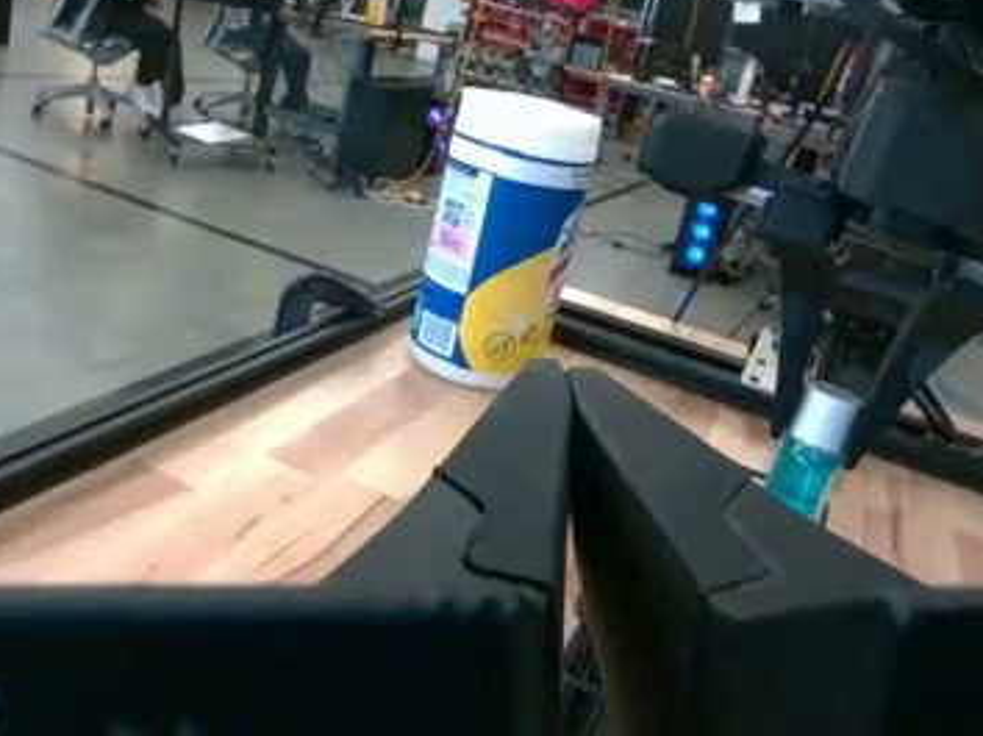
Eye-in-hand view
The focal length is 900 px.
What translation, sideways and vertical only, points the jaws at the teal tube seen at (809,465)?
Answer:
Right 10.3 cm, down 12.3 cm.
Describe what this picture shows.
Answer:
A black two-fingered gripper points over a wooden tabletop holding a white-lidded blue and yellow canister and a small bottle of teal liquid, with a cluttered workshop behind.
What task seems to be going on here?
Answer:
Possibly reaching for items on a table
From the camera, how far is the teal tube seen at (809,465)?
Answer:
31.2 cm.
